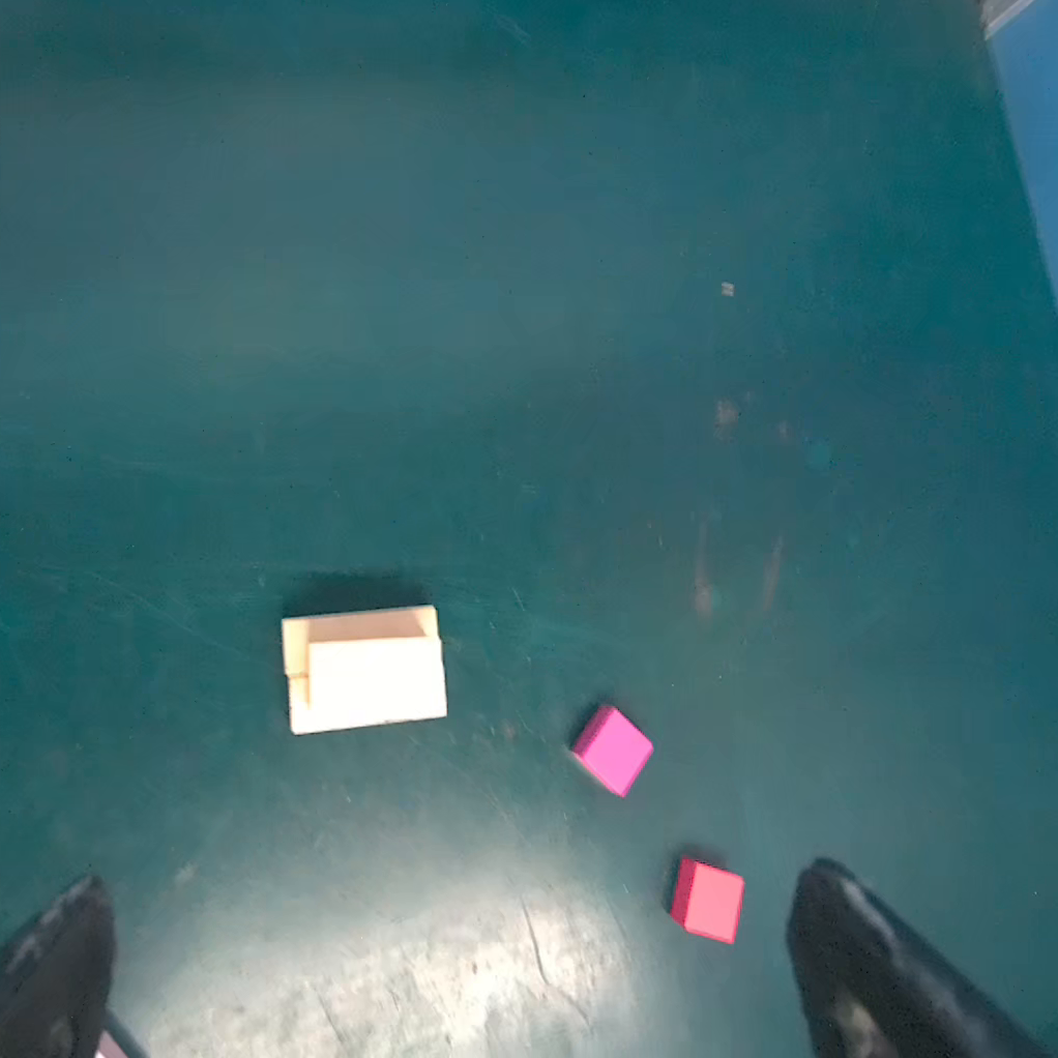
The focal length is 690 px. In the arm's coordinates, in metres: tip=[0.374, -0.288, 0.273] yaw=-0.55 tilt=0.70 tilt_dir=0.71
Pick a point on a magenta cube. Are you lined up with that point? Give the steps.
Magenta cube: pixel (613, 750)
Going straight down, the gripper lands at: (313, 722)
Gap right in the picture ≈ 0.154 m
Gap up in the picture ≈ -0.017 m
Picture right, in the arm's axes = (cos(yaw), sin(yaw)) = (cos(-0.55), sin(-0.55)) = (0.853, -0.523)
Picture up, in the arm's axes = (-sin(yaw), cos(yaw)) = (0.523, 0.853)
Move = gap right · picture right + gap up · picture up = 0.154 · (0.853, -0.523) + (-0.017) · (0.523, 0.853) = (0.122, -0.095) m
New position = tip + move = (0.374, -0.288) + (0.122, -0.095) = (0.496, -0.383) m
Length of the move = √(0.122² + (-0.095)²) = 0.155 m
Lined up (within 0.02 m)? 0.155 ≥ 0.02, so no
